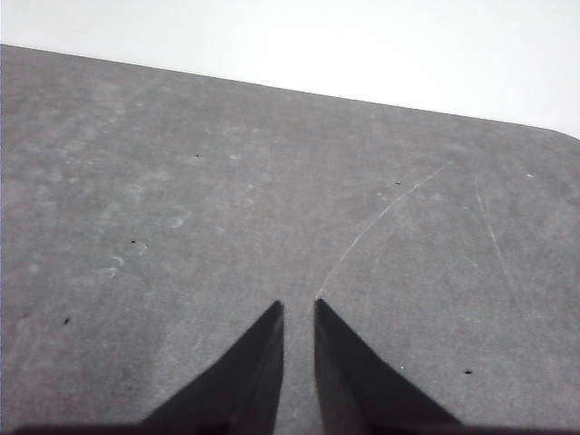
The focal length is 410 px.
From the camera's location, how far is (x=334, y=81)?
2.161 feet

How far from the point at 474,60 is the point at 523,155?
16.4 centimetres

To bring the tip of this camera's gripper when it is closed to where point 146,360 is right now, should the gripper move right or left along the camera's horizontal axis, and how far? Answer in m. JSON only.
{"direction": "left", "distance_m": 0.086}

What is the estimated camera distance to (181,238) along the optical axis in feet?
1.063

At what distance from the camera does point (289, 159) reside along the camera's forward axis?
0.471 m

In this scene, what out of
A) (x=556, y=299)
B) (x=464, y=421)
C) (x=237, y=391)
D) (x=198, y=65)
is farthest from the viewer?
(x=198, y=65)

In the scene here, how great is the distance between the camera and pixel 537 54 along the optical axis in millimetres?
619

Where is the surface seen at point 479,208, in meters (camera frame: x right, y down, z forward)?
(0.196, -0.008, 0.441)

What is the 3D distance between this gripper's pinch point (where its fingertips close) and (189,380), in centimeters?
13.4

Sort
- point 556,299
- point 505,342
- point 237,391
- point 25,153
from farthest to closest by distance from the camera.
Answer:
1. point 25,153
2. point 556,299
3. point 505,342
4. point 237,391

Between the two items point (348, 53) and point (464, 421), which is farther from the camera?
point (348, 53)

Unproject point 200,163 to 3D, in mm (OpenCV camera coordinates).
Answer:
(-101, -55, 428)

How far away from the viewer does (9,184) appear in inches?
13.68

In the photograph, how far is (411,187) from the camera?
0.459m

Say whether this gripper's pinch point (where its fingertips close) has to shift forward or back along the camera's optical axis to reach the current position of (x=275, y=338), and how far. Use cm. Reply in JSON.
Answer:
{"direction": "back", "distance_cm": 2.4}

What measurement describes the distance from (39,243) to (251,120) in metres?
0.321

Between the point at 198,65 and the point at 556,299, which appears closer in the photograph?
the point at 556,299

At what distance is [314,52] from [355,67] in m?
0.070

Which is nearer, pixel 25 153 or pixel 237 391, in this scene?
pixel 237 391

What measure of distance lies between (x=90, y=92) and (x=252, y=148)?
0.795 feet

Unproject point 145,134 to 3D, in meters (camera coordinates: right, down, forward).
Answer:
(-0.172, -0.093, 0.465)

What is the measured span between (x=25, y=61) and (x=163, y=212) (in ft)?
1.451

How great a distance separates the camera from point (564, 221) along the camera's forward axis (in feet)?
1.465

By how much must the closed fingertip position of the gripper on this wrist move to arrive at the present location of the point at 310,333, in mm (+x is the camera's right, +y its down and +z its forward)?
(8, 47, 143)

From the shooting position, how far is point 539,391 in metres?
0.257

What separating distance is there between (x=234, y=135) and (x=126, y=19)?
0.296 m

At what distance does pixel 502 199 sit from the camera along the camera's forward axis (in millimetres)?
468
